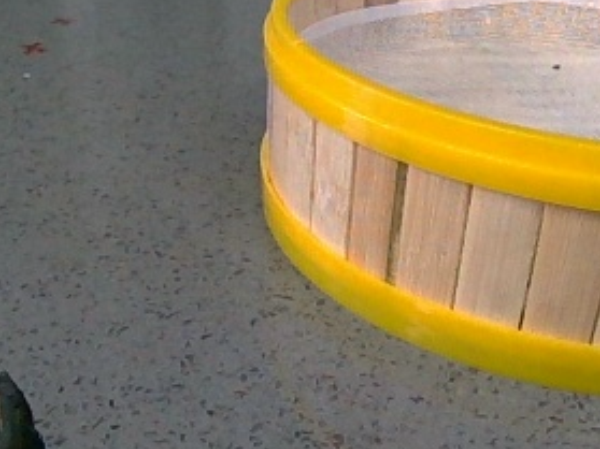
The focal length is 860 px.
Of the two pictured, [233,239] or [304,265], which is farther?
[233,239]

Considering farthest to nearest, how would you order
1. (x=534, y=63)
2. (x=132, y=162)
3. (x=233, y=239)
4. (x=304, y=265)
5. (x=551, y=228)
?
1. (x=534, y=63)
2. (x=132, y=162)
3. (x=233, y=239)
4. (x=304, y=265)
5. (x=551, y=228)

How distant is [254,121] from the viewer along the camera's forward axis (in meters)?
0.368

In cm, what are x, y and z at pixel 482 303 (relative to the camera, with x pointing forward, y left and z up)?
(21.4, -4.6, -2.0)

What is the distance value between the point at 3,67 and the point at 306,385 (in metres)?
0.269

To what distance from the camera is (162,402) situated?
0.209 m

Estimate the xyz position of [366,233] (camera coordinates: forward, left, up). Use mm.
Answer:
(229, -18, -2)

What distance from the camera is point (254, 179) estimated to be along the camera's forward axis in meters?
0.320

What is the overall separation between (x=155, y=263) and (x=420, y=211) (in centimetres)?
9.2

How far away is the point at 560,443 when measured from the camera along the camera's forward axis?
20.1cm

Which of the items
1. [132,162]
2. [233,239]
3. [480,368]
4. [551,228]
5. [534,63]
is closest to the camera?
[551,228]

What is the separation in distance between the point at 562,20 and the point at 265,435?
0.254 metres

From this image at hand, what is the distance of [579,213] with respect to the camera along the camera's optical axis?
0.193 metres

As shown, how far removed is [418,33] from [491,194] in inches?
6.99

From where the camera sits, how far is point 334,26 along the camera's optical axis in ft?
1.096

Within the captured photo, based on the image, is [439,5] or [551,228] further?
[439,5]

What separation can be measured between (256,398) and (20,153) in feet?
0.552

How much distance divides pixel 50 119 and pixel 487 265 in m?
0.220

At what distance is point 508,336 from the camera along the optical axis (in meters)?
0.213

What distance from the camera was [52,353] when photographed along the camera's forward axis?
226mm

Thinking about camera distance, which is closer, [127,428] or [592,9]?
[127,428]

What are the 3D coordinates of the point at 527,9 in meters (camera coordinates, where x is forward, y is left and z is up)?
(0.377, -0.100, 0.094)

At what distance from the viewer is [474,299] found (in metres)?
0.215
